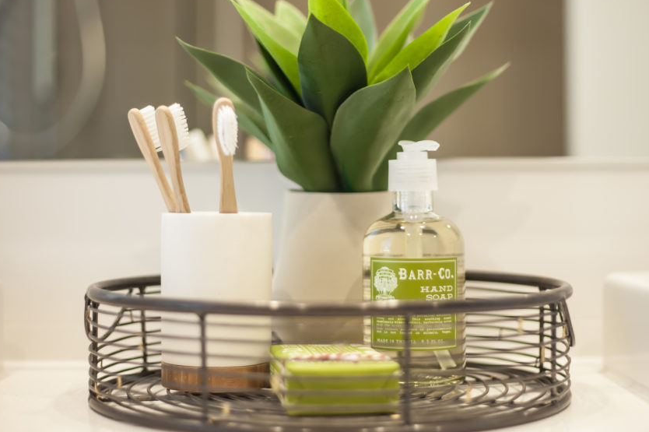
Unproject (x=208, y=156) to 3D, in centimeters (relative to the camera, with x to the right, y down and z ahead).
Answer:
(-13, -7, 75)

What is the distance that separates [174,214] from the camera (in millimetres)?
502

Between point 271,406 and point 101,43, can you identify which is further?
point 101,43

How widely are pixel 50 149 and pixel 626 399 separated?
25.1 inches

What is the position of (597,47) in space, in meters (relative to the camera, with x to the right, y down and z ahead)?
(0.31, -0.19, 0.75)

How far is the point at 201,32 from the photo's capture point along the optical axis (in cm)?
76

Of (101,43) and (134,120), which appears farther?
(101,43)

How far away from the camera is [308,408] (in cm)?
44

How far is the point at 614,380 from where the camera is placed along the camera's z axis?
2.08ft

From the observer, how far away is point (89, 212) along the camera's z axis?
759mm

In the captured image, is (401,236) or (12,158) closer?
(401,236)

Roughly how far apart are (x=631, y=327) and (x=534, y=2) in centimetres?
36

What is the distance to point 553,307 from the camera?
1.71ft

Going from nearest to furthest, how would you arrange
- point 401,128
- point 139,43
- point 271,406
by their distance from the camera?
point 271,406
point 401,128
point 139,43

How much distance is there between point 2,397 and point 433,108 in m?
0.47

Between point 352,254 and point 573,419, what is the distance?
0.74 feet

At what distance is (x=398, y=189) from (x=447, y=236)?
0.18ft

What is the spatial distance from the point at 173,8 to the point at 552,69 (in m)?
0.43

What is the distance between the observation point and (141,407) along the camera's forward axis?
1.65 ft

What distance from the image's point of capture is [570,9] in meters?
0.74

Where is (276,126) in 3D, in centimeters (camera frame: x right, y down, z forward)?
(-4, -7, 57)

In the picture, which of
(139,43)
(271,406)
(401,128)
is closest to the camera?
(271,406)

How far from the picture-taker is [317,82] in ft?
1.79
